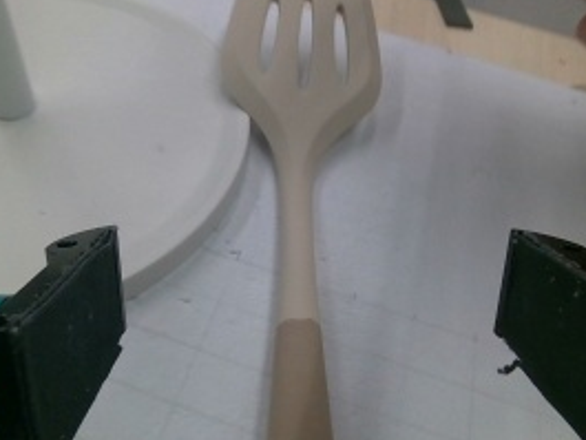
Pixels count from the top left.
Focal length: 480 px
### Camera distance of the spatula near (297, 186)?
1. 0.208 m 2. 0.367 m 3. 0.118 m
1

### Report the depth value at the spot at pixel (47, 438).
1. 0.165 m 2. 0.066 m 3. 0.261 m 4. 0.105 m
2

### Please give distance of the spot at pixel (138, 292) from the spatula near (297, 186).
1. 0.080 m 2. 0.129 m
1

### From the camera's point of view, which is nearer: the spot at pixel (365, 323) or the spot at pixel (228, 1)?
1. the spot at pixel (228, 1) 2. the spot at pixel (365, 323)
2

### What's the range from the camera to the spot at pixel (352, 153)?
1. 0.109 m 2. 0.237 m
2

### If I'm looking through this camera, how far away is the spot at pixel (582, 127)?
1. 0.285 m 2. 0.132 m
1

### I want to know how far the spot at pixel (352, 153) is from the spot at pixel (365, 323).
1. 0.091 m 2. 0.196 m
1

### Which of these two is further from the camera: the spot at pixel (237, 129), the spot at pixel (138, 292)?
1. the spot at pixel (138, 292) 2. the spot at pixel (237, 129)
2

